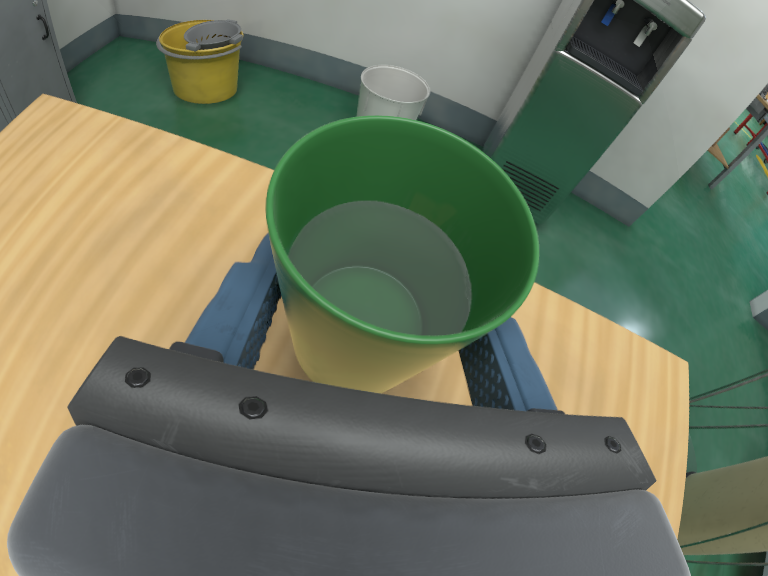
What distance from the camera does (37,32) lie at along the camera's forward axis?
2.427 feet

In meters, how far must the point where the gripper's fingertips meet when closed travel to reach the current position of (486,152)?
1.363

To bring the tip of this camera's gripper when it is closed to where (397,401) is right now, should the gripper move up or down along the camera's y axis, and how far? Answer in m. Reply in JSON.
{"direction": "down", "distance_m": 0.026}

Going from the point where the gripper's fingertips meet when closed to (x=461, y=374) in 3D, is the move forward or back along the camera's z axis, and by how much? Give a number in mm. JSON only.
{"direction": "forward", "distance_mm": 69}

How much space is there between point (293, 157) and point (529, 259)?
7.0 cm

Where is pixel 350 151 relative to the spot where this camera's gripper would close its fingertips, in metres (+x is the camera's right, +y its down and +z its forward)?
(-0.007, -0.038, -0.035)

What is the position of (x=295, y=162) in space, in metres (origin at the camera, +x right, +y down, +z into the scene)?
(-0.024, -0.035, 0.100)

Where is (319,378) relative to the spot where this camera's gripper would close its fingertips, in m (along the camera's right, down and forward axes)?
(-0.022, 0.042, -0.004)

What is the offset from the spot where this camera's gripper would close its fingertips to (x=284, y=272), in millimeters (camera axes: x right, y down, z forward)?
(-18, 3, -69)

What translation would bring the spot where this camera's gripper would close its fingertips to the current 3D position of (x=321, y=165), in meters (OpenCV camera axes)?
(-0.016, -0.032, -0.038)

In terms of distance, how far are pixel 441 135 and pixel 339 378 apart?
0.288 ft

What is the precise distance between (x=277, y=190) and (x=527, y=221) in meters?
0.070

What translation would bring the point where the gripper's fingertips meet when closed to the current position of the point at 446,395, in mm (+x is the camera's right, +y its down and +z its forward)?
(39, 68, 61)

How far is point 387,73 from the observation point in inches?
49.37

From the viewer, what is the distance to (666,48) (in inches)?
27.73

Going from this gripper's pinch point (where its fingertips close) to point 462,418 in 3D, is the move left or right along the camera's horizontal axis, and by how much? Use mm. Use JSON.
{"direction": "right", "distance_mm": 18}

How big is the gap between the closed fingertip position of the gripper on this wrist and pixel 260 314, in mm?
61

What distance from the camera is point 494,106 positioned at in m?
1.364

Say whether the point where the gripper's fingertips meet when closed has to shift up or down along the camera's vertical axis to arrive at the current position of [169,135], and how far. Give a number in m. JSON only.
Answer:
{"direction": "up", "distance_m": 0.116}

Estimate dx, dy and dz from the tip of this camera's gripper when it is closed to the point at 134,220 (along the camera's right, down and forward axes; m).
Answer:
(-0.164, -0.039, 0.066)
